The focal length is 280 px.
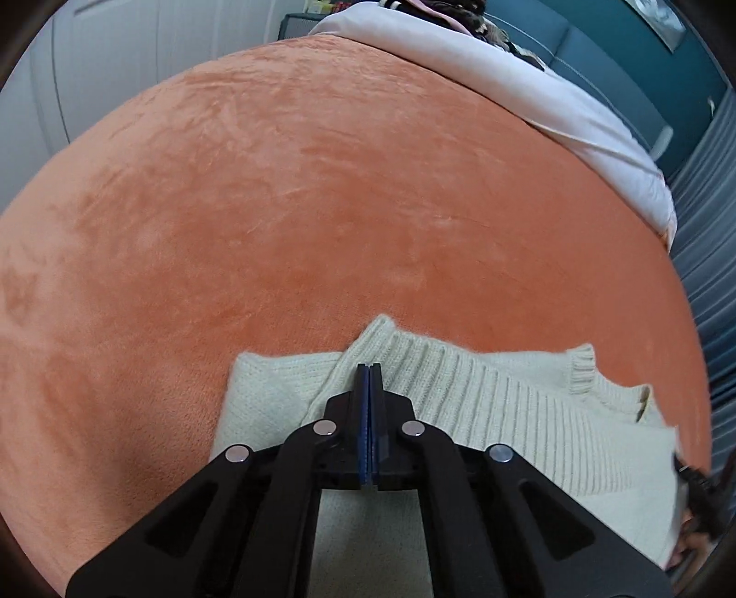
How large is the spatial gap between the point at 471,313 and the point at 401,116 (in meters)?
0.256

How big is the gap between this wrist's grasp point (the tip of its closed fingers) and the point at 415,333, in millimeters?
33

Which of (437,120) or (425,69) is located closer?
(437,120)

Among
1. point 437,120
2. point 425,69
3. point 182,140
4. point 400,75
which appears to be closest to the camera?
point 182,140

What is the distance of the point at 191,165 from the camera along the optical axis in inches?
5.99

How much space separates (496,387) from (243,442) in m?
0.128

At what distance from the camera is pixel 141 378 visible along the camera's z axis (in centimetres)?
8.8

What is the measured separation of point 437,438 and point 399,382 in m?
0.054

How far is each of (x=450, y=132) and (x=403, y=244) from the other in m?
0.237

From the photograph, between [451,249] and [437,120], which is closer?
[451,249]

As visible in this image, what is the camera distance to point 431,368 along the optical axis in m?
0.134

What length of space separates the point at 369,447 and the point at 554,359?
0.152 metres

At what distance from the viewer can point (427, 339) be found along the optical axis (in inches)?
5.58

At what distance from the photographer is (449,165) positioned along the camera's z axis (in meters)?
0.253

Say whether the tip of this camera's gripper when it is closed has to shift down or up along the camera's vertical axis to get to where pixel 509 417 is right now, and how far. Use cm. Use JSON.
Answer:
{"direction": "down", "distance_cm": 3.0}

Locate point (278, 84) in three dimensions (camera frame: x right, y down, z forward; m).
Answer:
(-0.104, -0.251, 0.249)

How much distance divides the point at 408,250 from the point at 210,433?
14.6 centimetres

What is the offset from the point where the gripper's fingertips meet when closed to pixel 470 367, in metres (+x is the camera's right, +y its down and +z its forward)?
(0.055, 0.002, 0.010)

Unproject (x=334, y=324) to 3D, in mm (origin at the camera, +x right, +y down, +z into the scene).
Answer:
(-16, 12, 133)

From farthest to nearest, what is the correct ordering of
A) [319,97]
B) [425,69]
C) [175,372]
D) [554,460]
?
[425,69] > [319,97] > [554,460] > [175,372]

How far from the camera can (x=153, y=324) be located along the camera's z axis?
101 millimetres

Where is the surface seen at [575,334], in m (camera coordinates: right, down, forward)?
(0.178, 0.030, 0.193)

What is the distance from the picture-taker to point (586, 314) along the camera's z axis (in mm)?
213

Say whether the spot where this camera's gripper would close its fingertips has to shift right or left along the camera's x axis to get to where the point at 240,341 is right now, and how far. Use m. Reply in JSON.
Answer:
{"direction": "left", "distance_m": 0.055}

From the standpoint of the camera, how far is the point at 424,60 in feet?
1.684

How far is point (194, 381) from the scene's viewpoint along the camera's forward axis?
3.86 inches

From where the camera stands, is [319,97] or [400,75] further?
[400,75]
